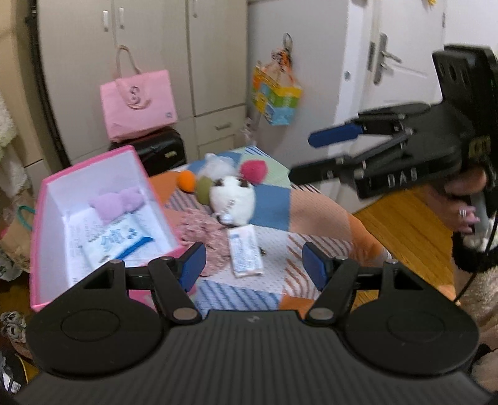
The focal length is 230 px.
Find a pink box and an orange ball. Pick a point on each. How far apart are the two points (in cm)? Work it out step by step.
Pink box: at (64, 218), depth ≈ 37.1 cm
Orange ball: at (185, 180), depth ≈ 45.9 cm
Gap in the image plane ≈ 27.2 cm
Depth gap = 45.9 − 37.1 = 8.8 cm
Total distance = √(gap in the image plane² + depth gap²) = √(27.2² + 8.8²) = 28.6 cm
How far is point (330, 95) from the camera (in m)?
0.81
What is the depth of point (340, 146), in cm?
94.9
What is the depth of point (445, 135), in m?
0.12
